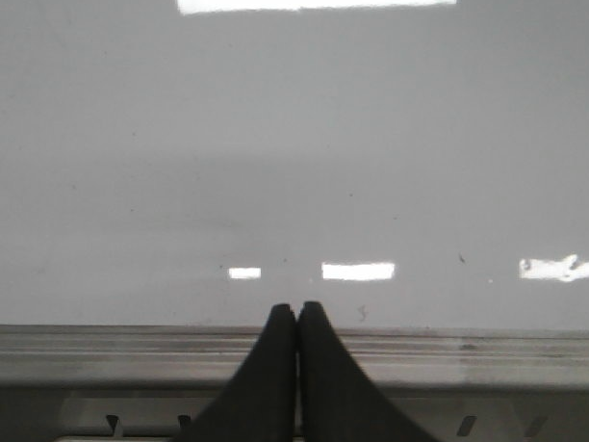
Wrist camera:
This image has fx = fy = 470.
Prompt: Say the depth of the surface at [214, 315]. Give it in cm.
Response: 17.1 cm

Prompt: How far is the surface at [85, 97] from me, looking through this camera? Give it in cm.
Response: 17.2 cm

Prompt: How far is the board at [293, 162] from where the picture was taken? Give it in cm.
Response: 17.3 cm

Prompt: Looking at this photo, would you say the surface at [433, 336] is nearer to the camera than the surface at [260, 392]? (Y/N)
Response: N

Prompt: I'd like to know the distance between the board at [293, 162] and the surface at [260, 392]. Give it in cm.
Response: 10.9 cm

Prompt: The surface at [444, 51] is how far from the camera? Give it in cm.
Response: 17.5 cm

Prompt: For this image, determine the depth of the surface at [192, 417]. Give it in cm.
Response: 17.8 cm

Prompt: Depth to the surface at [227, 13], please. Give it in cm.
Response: 17.4 cm

